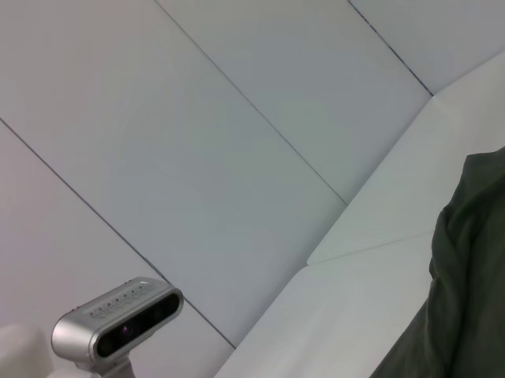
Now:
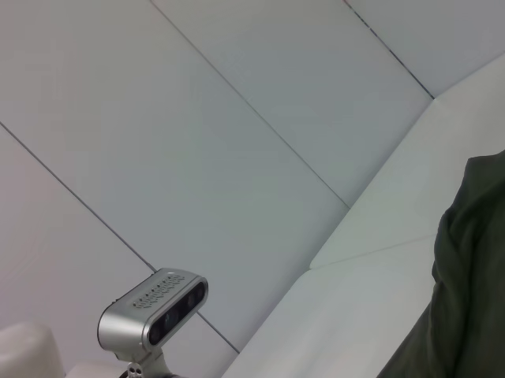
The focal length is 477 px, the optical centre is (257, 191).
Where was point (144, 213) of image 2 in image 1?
[141, 208]
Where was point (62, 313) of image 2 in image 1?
[58, 306]
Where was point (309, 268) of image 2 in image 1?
[306, 264]
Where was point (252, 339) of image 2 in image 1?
[249, 334]
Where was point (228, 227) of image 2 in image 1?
[225, 223]
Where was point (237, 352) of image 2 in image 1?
[234, 347]
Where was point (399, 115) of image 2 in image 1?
[398, 112]
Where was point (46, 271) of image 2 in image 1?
[42, 264]
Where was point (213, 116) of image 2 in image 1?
[211, 111]
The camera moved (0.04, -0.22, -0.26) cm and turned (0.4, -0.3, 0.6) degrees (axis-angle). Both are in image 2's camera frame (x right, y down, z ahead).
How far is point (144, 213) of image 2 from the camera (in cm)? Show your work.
In image 1: (141, 208)
Lens distortion: small
With the camera's turn undone = (141, 208) rotated by (-0.4, 0.3, -0.6) degrees = (144, 213)
Disparity in x = 144 − 144 = 0 px, too small to triangulate
Depth by eye ≈ 84.7 cm
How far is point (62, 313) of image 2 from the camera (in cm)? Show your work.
In image 1: (58, 306)
Lens distortion: small
With the camera's turn undone = (58, 306) rotated by (-0.4, 0.3, -0.6) degrees = (62, 311)
Disparity in y = 311 − 313 = -2 px, too small to triangulate
Depth by eye ≈ 76.6 cm
